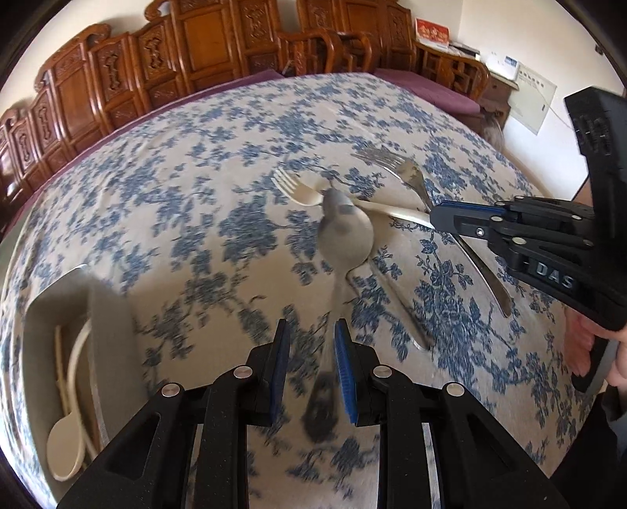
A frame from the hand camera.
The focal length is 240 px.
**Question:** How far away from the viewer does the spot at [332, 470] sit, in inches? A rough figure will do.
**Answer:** 4

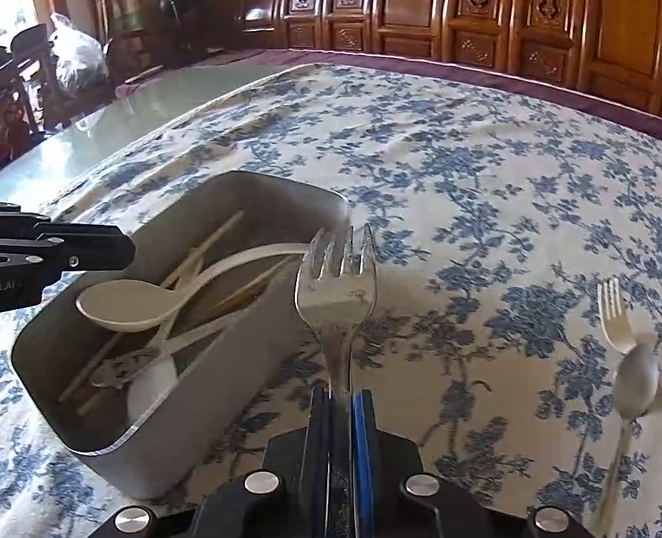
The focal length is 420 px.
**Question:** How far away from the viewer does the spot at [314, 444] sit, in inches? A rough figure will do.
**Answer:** 4

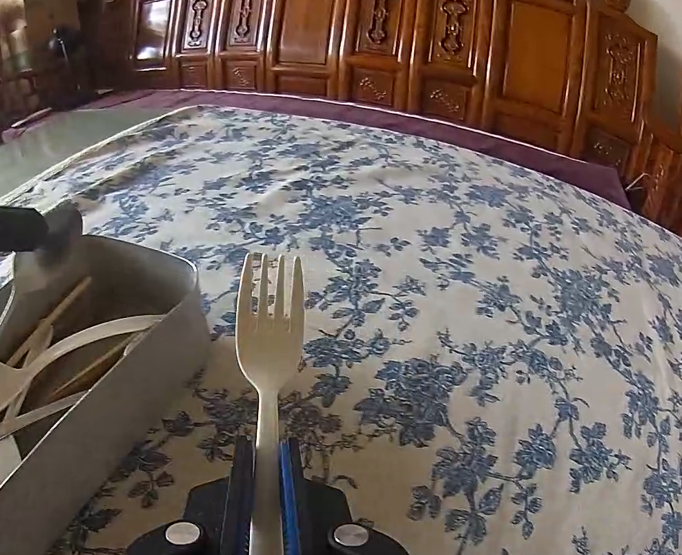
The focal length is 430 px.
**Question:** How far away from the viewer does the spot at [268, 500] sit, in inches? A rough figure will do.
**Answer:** 4

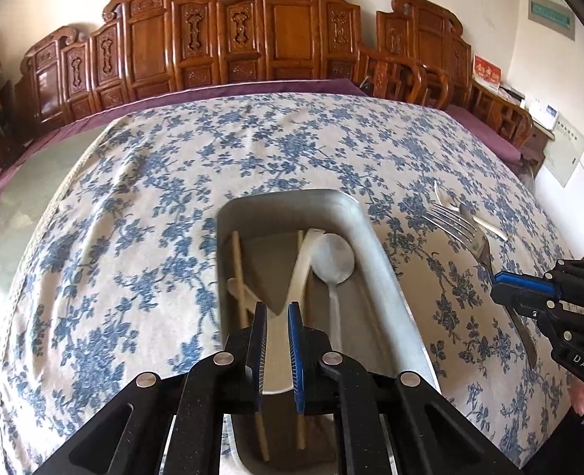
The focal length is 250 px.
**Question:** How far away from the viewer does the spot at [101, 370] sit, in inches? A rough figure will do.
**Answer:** 6

